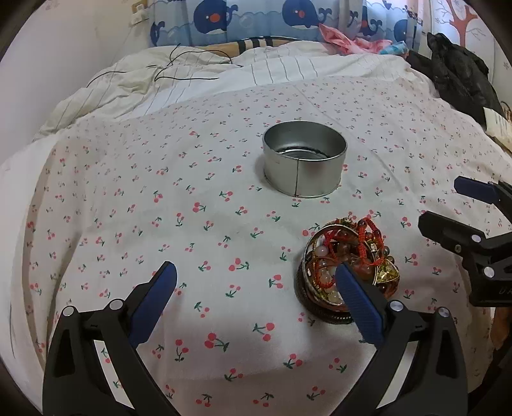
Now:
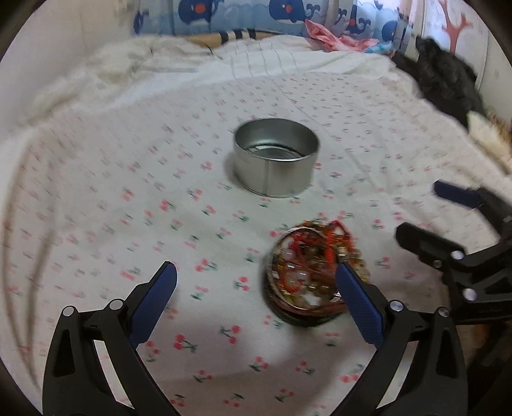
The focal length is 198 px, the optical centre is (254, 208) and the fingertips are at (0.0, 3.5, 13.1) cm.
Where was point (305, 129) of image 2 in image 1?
[332, 131]
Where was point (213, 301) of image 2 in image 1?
[246, 299]
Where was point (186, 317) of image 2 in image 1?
[219, 315]
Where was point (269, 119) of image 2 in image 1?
[297, 122]
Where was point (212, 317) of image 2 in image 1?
[245, 315]
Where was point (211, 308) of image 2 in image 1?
[244, 306]
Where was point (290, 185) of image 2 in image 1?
[320, 186]
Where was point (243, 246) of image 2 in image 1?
[276, 245]
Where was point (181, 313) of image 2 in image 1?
[213, 311]
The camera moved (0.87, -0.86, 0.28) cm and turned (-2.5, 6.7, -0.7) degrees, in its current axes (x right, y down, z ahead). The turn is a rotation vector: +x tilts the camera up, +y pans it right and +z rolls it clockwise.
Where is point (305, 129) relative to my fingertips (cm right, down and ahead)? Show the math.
Match in image 1: (332, 131)
Lens distortion: too large to triangulate
Estimated depth ≈ 23.2 cm
Right of the camera ≈ 6.6 cm
Down from the camera ≈ -10.1 cm
From the fingertips = (right, down, depth) − fingertips = (6.6, -10.1, 23.2) − (0.0, 3.5, 13.1) = (6.6, -13.6, 10.1) cm
Is that point where the fingertips would close? no
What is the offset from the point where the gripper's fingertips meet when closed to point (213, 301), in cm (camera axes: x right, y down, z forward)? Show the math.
Match in image 1: (246, 299)
Lens distortion: too large to triangulate
Estimated depth ≈ 14.0 cm
Right of the camera ≈ -3.2 cm
Down from the camera ≈ 7.3 cm
From the fingertips = (right, down, depth) − fingertips = (-3.2, 7.3, 14.0) − (0.0, 3.5, 13.1) = (-3.2, 3.8, 0.9) cm
Is that point where the fingertips would close? no
